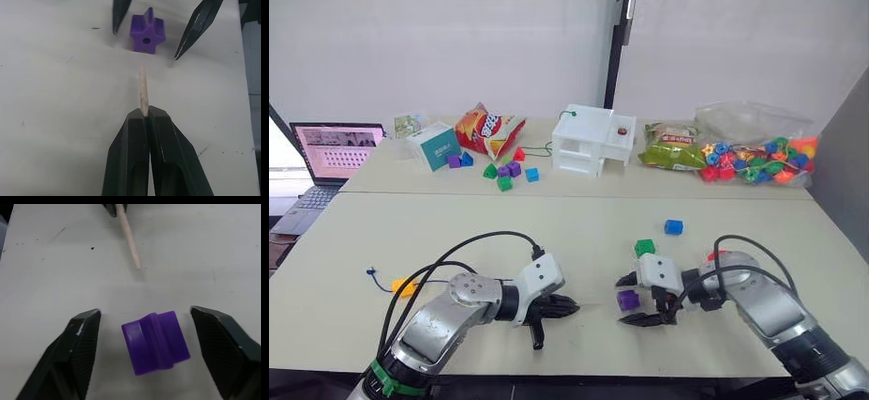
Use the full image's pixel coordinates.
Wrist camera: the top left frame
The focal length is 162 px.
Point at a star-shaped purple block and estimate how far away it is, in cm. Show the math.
Position in the image: (147, 36)
Edge pixels: (145, 12), (150, 53)
Size in pixels = sqrt((150 - 145)**2 + (53 - 12)**2) = 41 px
True size ~ 3.8 cm
Depth = focal length * true size / size in pixels = 162 * 3.8 / 41 = 15.0 cm
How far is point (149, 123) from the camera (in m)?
0.08
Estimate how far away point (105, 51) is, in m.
0.15
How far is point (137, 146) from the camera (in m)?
0.06
